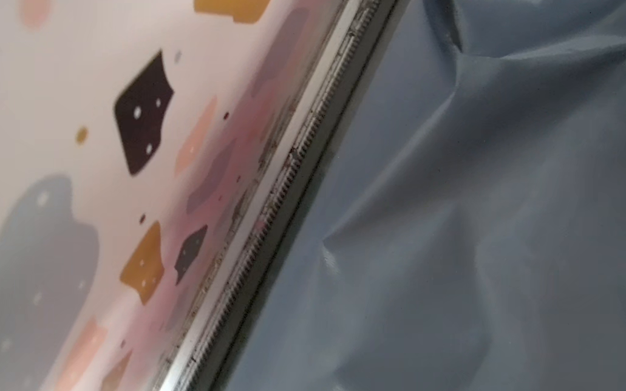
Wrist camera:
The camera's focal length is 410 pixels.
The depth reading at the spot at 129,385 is 194 mm.
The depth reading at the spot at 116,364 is 158 mm.
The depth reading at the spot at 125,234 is 109 mm.
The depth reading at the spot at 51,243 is 74 mm.
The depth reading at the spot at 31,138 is 56 mm.
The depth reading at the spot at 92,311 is 109 mm.
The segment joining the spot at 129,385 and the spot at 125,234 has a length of 125 mm.
